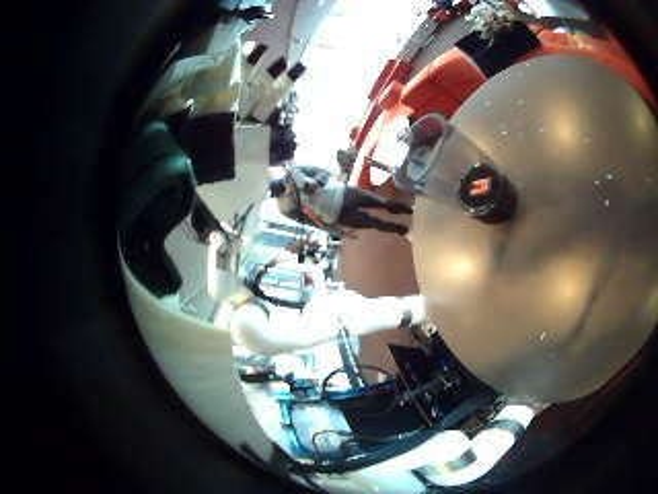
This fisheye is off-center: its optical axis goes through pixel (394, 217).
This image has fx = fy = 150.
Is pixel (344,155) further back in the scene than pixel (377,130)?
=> yep
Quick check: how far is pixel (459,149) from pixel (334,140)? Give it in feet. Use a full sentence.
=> A string stretched from pixel (459,149) to pixel (334,140) would measure 17.0 ft.
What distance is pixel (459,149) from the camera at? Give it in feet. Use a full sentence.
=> The estimated depth of pixel (459,149) from the camera is 0.6 ft.
